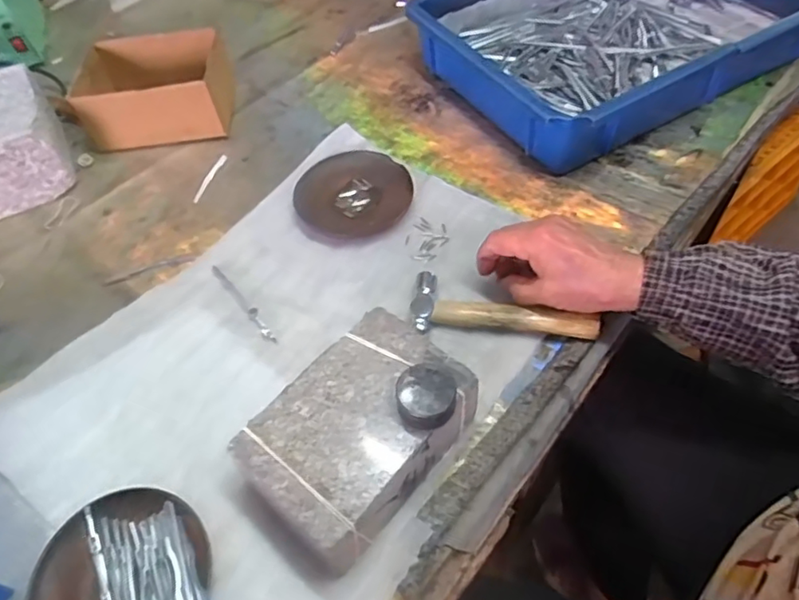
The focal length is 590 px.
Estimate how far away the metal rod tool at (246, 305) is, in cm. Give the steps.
Edges: (214, 265), (275, 342)
Actual size across the view ≈ 8.7 cm
Size in the image = √((275 − 214)² + (342 − 265)²) = 98 px
Depth = focal length × actual size / size in the image = 590 × 8.7 / 98 = 52.4 cm
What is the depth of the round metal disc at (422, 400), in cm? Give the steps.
Edges: (425, 363), (425, 430)
Actual size across the view ≈ 4.3 cm
Size in the image = 430 − 363 = 67 px
Depth = focal length × actual size / size in the image = 590 × 4.3 / 67 = 37.9 cm
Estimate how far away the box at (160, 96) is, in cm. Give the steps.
Edges: (65, 99), (234, 78)
Actual size across the view ≈ 19.0 cm
Size in the image = √((234 − 65)² + (99 − 78)²) = 170 px
Depth = focal length × actual size / size in the image = 590 × 19.0 / 170 = 65.9 cm
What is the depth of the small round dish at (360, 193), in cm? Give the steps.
Edges: (293, 193), (414, 192)
Actual size across the view ≈ 12.1 cm
Size in the image = √((414 − 293)² + (193 − 192)²) = 121 px
Depth = focal length × actual size / size in the image = 590 × 12.1 / 121 = 59.0 cm
